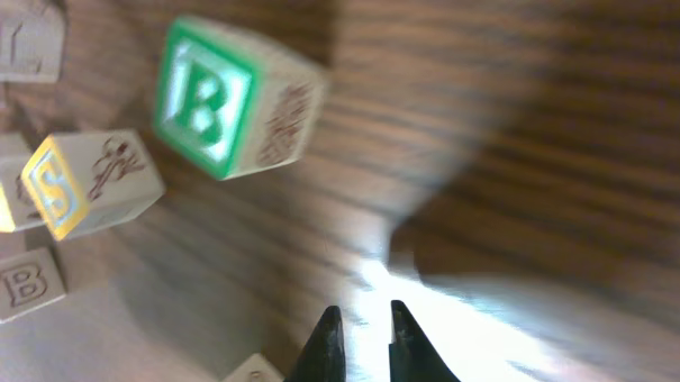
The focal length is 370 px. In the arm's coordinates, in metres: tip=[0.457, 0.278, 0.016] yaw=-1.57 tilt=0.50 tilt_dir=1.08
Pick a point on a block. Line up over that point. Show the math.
Block: at (241, 89)
Where the gripper would land: (385, 300)
Offset right in the picture ≈ -0.023 m
Offset up in the picture ≈ 0.061 m
Picture right, in the arm's axes = (cos(yaw), sin(yaw)) = (cos(-1.57), sin(-1.57)) = (0.001, -1.000)
Picture up, in the arm's axes = (-sin(yaw), cos(yaw)) = (1.000, 0.001)
Move = offset right × picture right + offset up × picture up = -0.023 × (0.001, -1.000) + 0.061 × (1.000, 0.001) = (0.061, 0.023) m
Target = tip + move = (0.457, 0.278) + (0.061, 0.023) = (0.518, 0.301) m
Length of the move = √(0.061² + 0.023²) = 0.065 m
Already lined up (within 0.02 m)? 0.065 ≥ 0.02, so no
